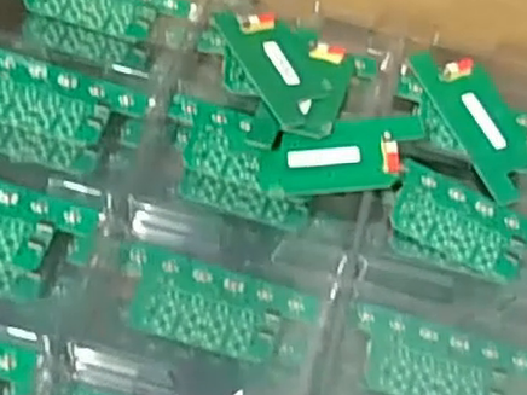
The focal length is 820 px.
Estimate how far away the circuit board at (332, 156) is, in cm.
57.6
